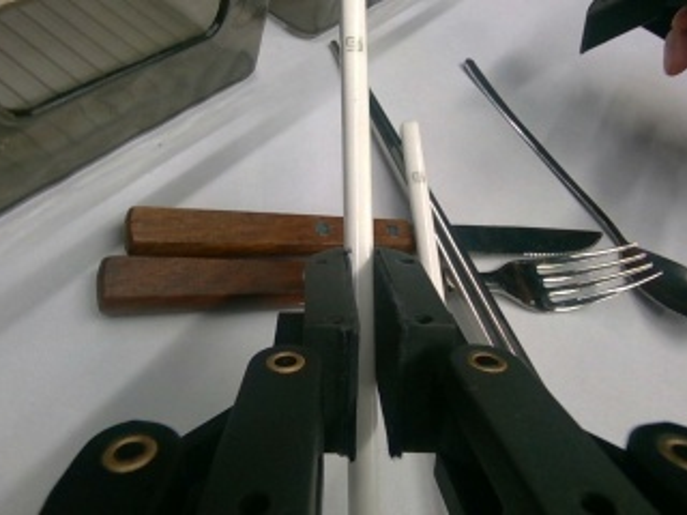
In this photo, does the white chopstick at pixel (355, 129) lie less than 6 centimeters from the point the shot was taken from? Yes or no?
No.

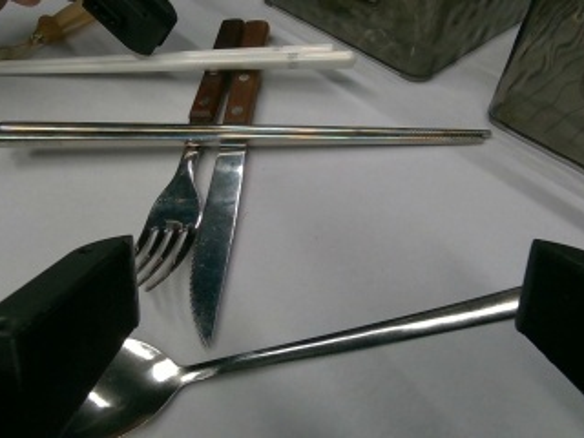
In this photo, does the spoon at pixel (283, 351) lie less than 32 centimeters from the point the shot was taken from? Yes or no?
Yes.

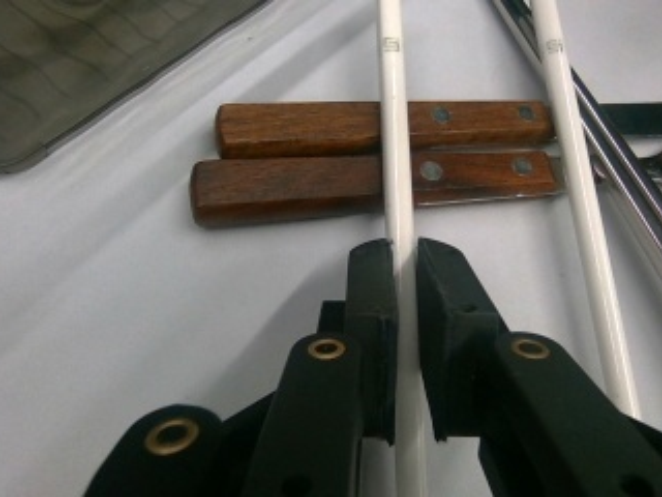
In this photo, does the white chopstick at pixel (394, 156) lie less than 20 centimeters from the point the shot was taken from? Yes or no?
Yes.

